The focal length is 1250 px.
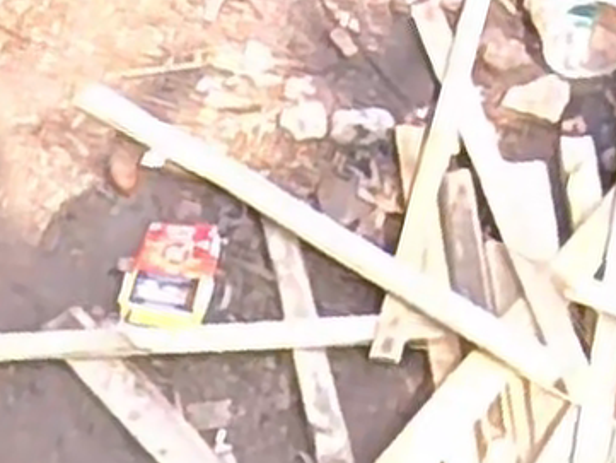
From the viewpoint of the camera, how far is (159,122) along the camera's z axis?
1184 millimetres

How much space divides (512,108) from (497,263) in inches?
8.37

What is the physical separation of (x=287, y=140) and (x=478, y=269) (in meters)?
0.229

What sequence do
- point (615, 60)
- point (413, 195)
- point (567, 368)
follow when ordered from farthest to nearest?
point (615, 60)
point (413, 195)
point (567, 368)

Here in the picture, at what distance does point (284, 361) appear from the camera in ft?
3.264

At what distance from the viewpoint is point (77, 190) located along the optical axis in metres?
1.130

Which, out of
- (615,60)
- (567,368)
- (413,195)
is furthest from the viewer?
(615,60)

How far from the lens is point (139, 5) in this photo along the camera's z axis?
129.3 cm

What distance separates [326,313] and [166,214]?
182mm

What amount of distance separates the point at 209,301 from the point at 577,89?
433 millimetres

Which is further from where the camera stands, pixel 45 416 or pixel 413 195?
pixel 413 195

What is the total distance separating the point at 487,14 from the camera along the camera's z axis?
4.127 feet

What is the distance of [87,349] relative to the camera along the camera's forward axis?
100.3 cm

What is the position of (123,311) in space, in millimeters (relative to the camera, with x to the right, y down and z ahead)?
(-149, 65, 1030)

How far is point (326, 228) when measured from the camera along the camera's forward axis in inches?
42.29

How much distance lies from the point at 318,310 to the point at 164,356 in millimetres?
129

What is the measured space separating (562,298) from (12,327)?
44.3cm

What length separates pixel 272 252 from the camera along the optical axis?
107.2 centimetres

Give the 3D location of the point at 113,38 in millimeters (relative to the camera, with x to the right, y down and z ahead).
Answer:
(-190, -190, 1254)

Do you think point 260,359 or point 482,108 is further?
point 482,108

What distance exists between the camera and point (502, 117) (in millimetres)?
1177

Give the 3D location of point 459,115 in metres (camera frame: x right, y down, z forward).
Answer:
(0.142, -0.108, 1.158)

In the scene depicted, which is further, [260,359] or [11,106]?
[11,106]
